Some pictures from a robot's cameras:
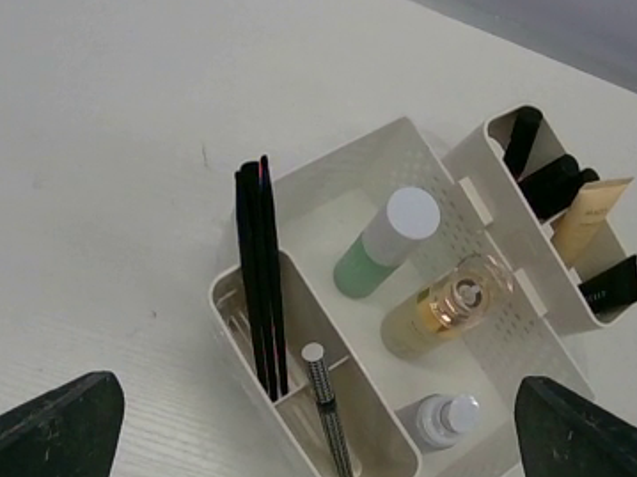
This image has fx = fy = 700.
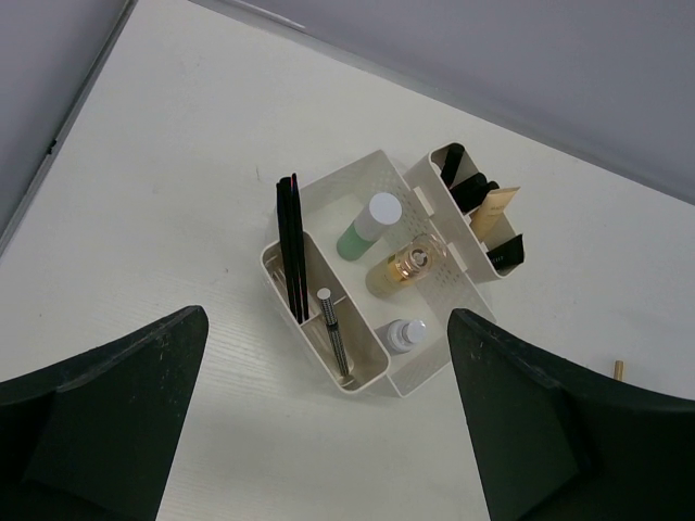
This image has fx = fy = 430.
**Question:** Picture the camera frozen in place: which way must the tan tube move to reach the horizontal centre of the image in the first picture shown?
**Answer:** Left.

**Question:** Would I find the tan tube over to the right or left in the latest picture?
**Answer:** Right.

